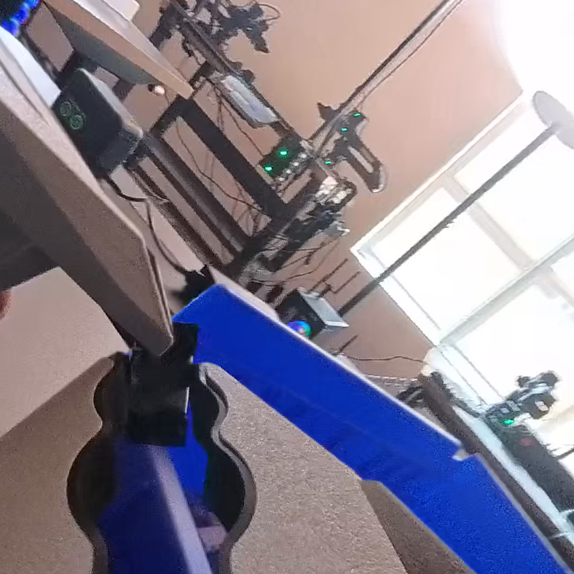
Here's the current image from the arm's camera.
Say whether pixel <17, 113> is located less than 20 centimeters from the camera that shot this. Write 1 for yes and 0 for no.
1
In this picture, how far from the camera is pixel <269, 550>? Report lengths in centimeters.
7.7
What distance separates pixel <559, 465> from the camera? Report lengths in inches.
94.1
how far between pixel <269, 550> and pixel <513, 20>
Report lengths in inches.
160.2
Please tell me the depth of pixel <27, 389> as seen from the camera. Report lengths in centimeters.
25.6
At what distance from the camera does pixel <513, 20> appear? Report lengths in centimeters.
376.3
